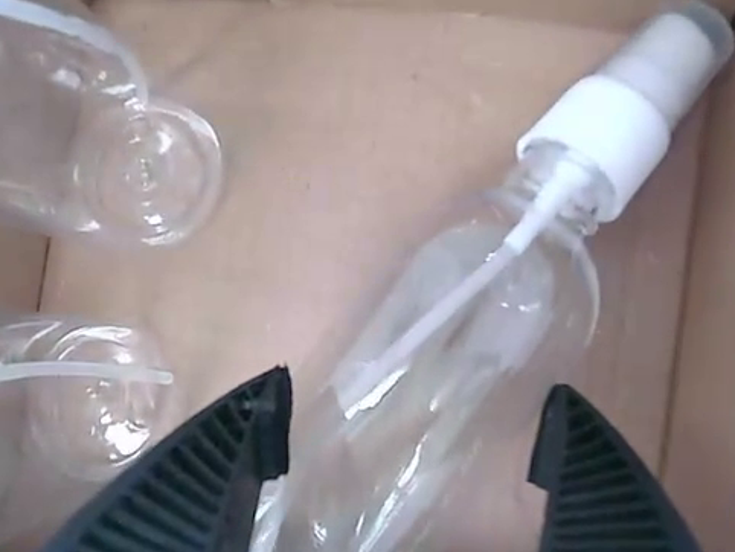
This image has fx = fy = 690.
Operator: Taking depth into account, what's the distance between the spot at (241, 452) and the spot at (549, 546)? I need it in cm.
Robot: About 4.8 cm
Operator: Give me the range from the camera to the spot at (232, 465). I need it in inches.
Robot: About 4.2 in
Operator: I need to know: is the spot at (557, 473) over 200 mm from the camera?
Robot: Nope
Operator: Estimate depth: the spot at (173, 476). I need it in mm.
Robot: About 101 mm
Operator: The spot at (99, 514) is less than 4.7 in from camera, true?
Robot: Yep
